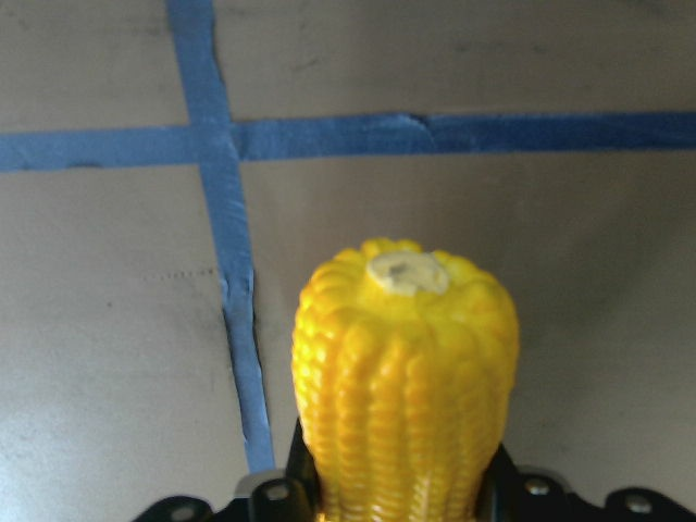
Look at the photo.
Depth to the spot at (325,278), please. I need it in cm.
10.8
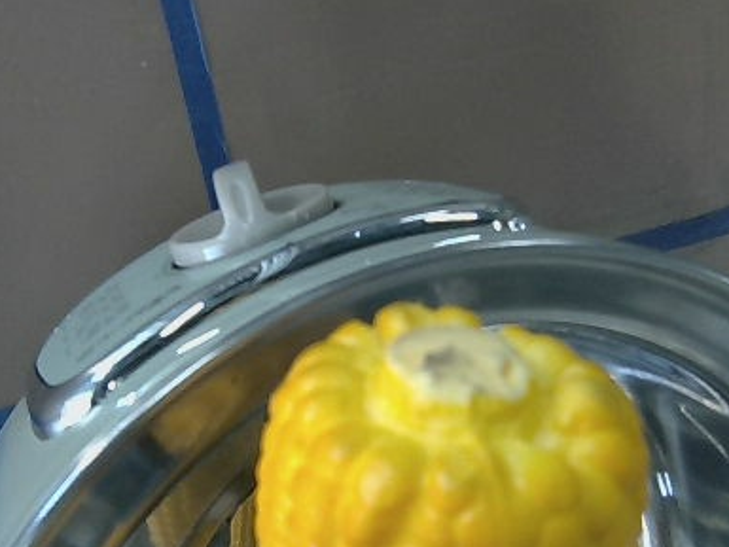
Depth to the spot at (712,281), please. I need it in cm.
18.9
